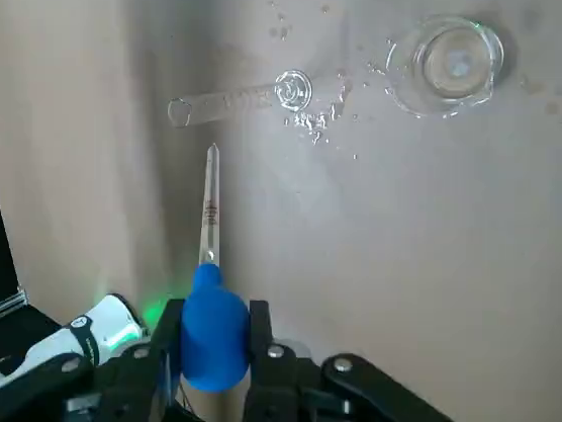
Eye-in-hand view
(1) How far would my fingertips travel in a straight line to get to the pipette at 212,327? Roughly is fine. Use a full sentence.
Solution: The pipette at 212,327 sits 0.03 m from the gripper's fingertips.
